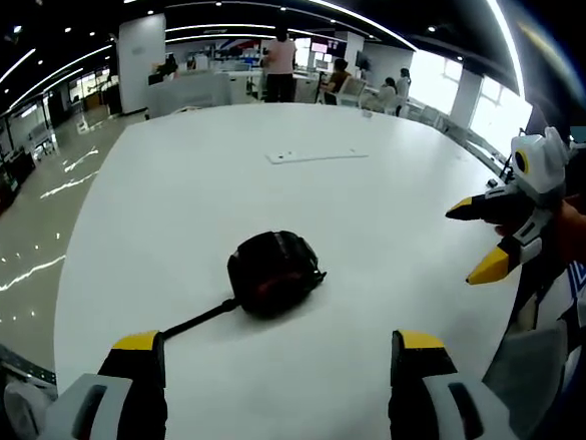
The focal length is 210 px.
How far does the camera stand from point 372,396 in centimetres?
15.5

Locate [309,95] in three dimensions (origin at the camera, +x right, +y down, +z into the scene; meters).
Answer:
(0.279, -2.084, 3.125)

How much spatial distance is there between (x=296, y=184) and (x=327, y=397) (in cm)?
35.1

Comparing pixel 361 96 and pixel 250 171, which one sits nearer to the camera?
pixel 250 171

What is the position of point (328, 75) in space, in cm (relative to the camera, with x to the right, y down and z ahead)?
(61.9, -249.6, 302.6)

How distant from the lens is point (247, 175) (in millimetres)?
411

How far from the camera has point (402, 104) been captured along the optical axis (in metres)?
3.26

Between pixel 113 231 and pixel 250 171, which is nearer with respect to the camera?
pixel 113 231

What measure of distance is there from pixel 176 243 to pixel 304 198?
0.737ft

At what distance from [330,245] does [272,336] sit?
0.15 meters

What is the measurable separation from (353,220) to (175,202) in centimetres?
30.7

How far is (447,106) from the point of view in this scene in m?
3.70

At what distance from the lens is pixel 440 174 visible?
0.62 metres

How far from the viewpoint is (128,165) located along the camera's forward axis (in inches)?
16.09

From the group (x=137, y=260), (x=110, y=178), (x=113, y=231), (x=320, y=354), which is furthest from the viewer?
(x=110, y=178)

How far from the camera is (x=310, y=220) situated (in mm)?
338

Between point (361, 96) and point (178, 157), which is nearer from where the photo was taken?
point (178, 157)

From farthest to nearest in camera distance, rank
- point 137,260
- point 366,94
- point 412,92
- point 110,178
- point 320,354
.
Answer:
1. point 412,92
2. point 366,94
3. point 110,178
4. point 137,260
5. point 320,354

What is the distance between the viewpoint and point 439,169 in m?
0.65

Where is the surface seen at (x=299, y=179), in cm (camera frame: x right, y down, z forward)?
(1.2, -8.0, 42.0)

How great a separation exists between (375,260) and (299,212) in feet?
0.47

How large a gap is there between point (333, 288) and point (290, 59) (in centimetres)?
308.9

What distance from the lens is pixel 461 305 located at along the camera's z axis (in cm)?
24.5
